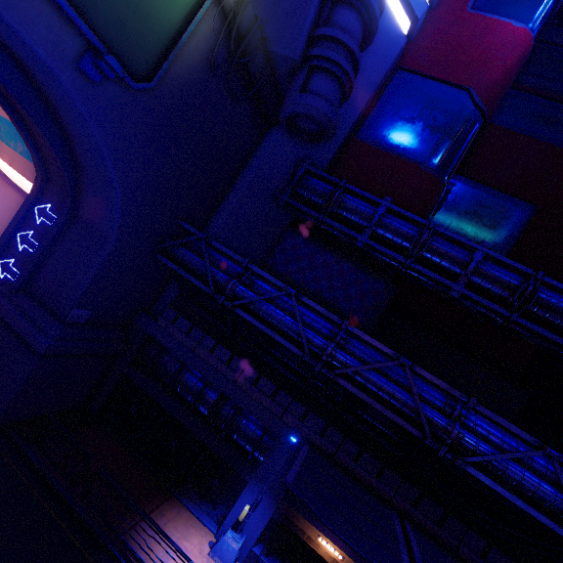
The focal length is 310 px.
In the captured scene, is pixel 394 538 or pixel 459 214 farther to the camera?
pixel 459 214

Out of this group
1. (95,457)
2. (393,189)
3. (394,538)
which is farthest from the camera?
(393,189)

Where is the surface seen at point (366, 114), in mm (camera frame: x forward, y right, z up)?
(19890, 5283, 10410)

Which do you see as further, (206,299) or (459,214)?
(459,214)

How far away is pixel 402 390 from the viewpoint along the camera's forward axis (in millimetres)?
11430

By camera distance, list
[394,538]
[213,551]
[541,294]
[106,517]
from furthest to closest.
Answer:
[541,294], [213,551], [106,517], [394,538]

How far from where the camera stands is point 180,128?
12.5 metres

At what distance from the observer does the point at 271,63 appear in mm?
14143

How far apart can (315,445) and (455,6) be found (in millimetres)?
26728

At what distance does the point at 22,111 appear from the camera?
34.3 ft

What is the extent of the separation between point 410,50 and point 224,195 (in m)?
15.2

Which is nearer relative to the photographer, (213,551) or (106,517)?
(106,517)

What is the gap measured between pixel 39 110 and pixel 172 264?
23.1 feet

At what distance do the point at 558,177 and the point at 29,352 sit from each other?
113 feet

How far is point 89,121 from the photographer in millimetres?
9692

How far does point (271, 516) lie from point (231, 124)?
56.5 ft

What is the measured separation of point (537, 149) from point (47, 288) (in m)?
33.4

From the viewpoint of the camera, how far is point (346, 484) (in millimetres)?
10980

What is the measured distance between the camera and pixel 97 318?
13.9 metres

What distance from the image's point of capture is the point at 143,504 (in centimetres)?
1238

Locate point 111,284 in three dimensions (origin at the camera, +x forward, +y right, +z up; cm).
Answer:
(1362, -741, -16)

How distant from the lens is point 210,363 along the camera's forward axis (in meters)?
14.6

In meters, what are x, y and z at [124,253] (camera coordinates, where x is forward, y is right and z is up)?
(13.33, -6.69, 1.18)
